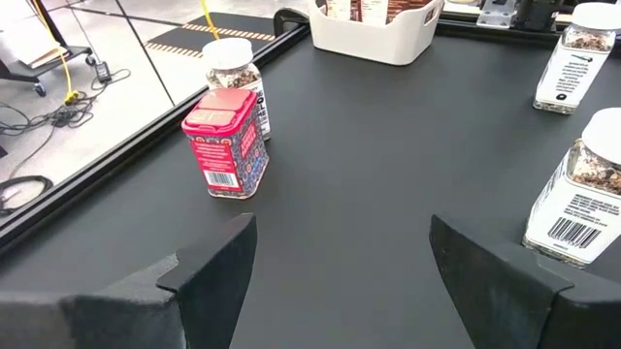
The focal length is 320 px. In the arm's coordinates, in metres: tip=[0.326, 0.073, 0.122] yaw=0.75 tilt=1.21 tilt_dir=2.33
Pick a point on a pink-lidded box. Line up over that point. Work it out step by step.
Pink-lidded box: at (220, 126)
Spot straight below the gripper: below the picture
Error right in the picture: about -0.083 m
Error up in the picture: about 0.140 m
Picture right, in the arm's axes = (cos(yaw), sin(yaw)) = (cos(0.75), sin(0.75)) = (0.732, 0.682)
Picture up, in the arm's axes = (-sin(yaw), cos(yaw)) = (-0.682, 0.732)
Move = error right * picture right + error up * picture up = -0.083 * (0.732, 0.682) + 0.140 * (-0.682, 0.732) = (-0.156, 0.046) m
Target = tip + move = (0.326, 0.073) + (-0.156, 0.046) = (0.170, 0.119) m
Length of the move = sqrt((-0.156)^2 + 0.046^2) = 0.163 m
Already lined up (within 0.02 m)? 0.163 >= 0.02, so no
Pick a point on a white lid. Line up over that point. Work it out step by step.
White lid: at (227, 52)
Spot straight below the gripper: below the picture
Error right in the picture: about -0.090 m
Error up in the picture: about 0.229 m
Picture right, in the arm's axes = (cos(yaw), sin(yaw)) = (cos(0.75), sin(0.75)) = (0.732, 0.682)
Picture up, in the arm's axes = (-sin(yaw), cos(yaw)) = (-0.682, 0.732)
Move = error right * picture right + error up * picture up = -0.090 * (0.732, 0.682) + 0.229 * (-0.682, 0.732) = (-0.222, 0.106) m
Target = tip + move = (0.326, 0.073) + (-0.222, 0.106) = (0.104, 0.179) m
Length of the move = sqrt((-0.222)^2 + 0.106^2) = 0.246 m
Already lined up (within 0.02 m)? 0.246 >= 0.02, so no
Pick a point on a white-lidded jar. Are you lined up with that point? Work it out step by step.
White-lidded jar: at (585, 44)
Spot straight below the gripper: below the picture
Error right in the picture: about 0.265 m
Error up in the picture: about 0.255 m
Picture right, in the arm's axes = (cos(yaw), sin(yaw)) = (cos(0.75), sin(0.75)) = (0.732, 0.682)
Picture up, in the arm's axes = (-sin(yaw), cos(yaw)) = (-0.682, 0.732)
Move = error right * picture right + error up * picture up = 0.265 * (0.732, 0.682) + 0.255 * (-0.682, 0.732) = (0.020, 0.367) m
Target = tip + move = (0.326, 0.073) + (0.020, 0.367) = (0.346, 0.440) m
Length of the move = sqrt(0.020^2 + 0.367^2) = 0.368 m
Lined up (within 0.02 m)? 0.368 >= 0.02, so no
